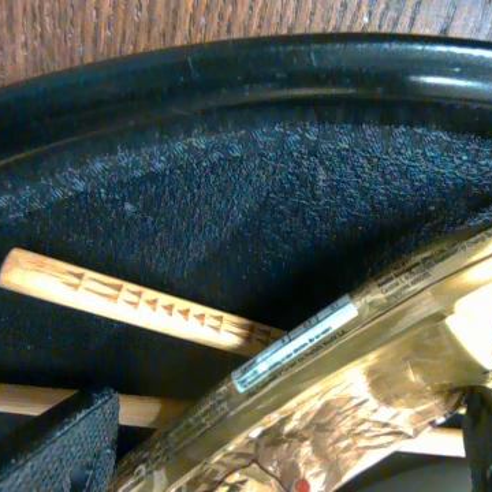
gripper-frame offset to the wrapper? Round it. Answer: 1 inch to the right / 1 inch up / 0 inches back.
